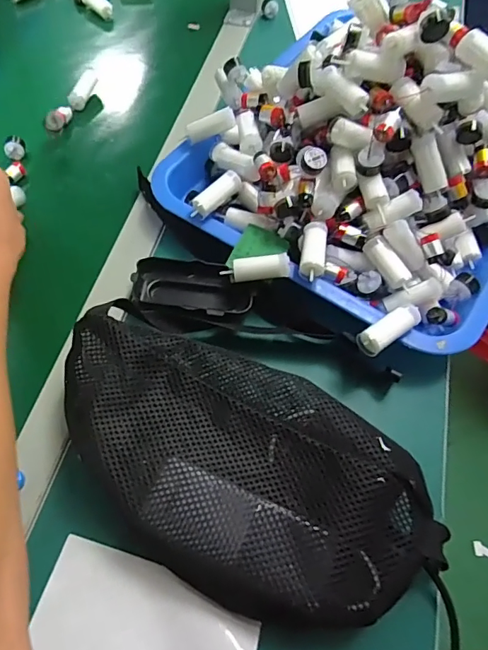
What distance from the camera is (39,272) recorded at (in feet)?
1.570

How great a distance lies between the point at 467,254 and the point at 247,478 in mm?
327

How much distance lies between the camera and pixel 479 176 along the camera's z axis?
1.563 feet

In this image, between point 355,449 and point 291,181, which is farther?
point 291,181

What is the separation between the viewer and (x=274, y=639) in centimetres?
30.2

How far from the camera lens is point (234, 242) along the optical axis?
44.4 cm

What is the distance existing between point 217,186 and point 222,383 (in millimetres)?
204

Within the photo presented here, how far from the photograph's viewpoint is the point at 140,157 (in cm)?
55.1

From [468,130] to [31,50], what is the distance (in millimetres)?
701

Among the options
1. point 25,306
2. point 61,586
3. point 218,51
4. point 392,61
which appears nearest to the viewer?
point 61,586

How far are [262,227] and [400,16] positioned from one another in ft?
0.716

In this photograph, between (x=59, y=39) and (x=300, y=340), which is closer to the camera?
(x=300, y=340)

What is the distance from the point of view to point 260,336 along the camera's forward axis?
0.434 m

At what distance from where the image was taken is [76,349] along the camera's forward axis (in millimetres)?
347

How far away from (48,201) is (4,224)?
6.01 inches

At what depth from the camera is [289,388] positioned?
1.116 ft

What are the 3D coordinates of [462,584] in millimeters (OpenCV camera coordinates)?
(580, 700, 1275)

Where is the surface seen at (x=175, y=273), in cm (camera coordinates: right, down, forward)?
(-6.8, -5.0, 45.2)

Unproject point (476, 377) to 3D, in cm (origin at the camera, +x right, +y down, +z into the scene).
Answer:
(58.1, 13.6, 122.8)

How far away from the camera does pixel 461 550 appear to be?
128.0 centimetres

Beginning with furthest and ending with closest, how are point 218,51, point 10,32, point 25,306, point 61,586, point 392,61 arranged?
point 10,32
point 218,51
point 25,306
point 392,61
point 61,586

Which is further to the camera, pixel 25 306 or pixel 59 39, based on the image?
pixel 59 39

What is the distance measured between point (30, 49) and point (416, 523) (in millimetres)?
886
